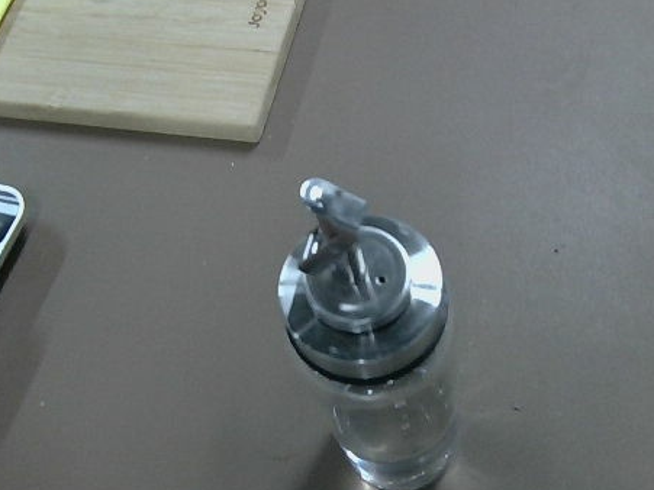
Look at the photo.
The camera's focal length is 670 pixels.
**Question:** camera to the spot at pixel column 454, row 6 longer than camera to the spot at pixel column 218, row 386? (Y/N)
**Answer:** Y

**Question:** Which is nearer to the camera, would you say: the spot at pixel column 405, row 329 or the spot at pixel column 206, row 151?
**Answer:** the spot at pixel column 405, row 329

**Question:** Give me the range from the camera to the spot at pixel column 102, row 15.
**Answer:** 50 cm

**Question:** Judging from the image, how far is the spot at pixel column 10, row 331 from the spot at pixel column 102, row 15?
**Answer:** 24 cm

**Question:** Tell me the distance between the camera and the spot at pixel column 173, row 38.
**Answer:** 48 cm

**Question:** Give me the direct distance from the spot at pixel column 454, row 6 to the spot at pixel column 173, row 38.
**Answer:** 20 cm

